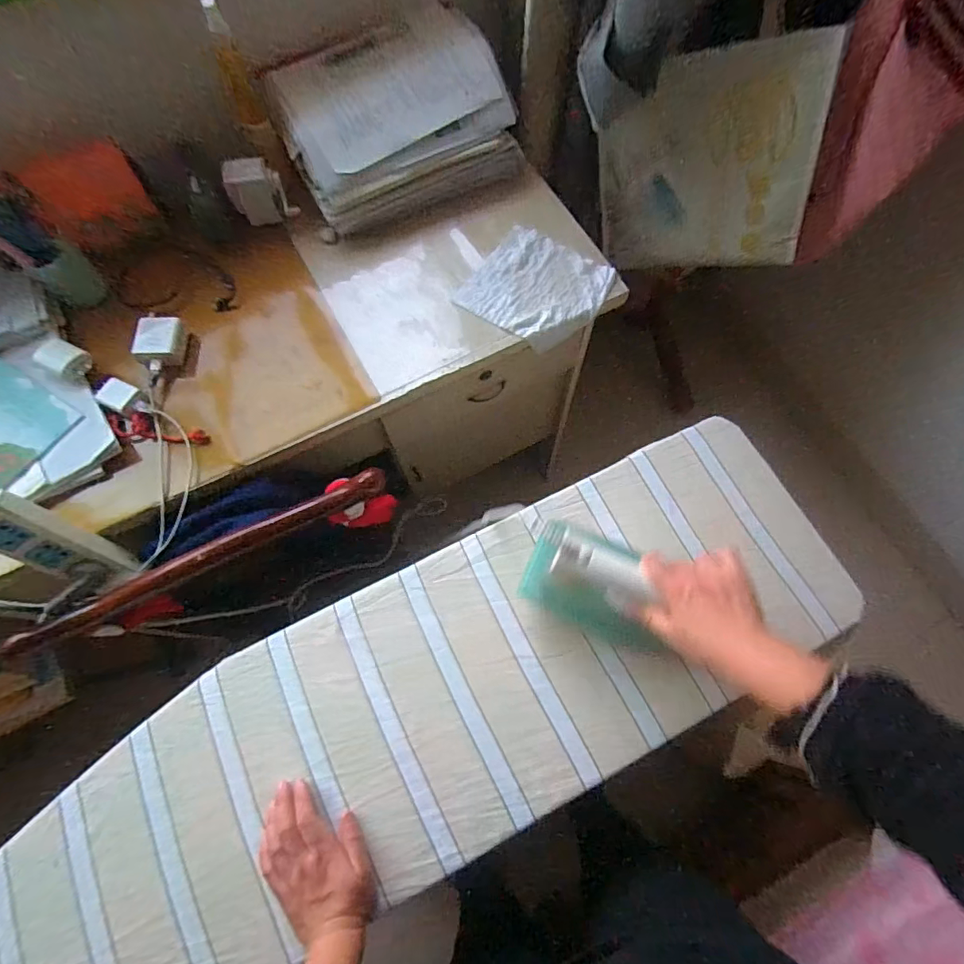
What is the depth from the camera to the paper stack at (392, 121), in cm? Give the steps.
Edge pixels: (293, 164), (503, 77)
True size parallel to the image plane: about 31.6 cm
Apparent size = sqrt((503 - 293)^2 + (164 - 77)^2) = 227 px
Focal length: about 490 px
Distance = focal length * true size / apparent size = 490 * 31.6 / 227 = 68.2 cm
